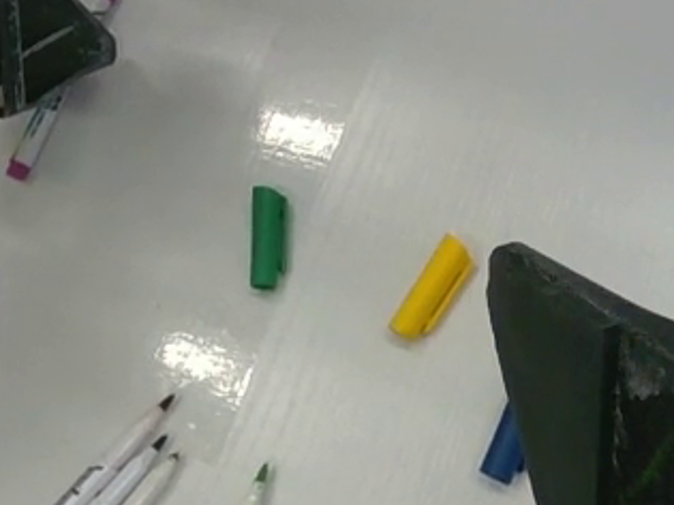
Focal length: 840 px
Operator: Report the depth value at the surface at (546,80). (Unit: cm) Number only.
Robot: 33.9
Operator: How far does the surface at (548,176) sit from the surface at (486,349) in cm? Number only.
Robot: 7.0
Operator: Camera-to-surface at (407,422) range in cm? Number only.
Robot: 31.4
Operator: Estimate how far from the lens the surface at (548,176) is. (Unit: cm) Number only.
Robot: 32.8
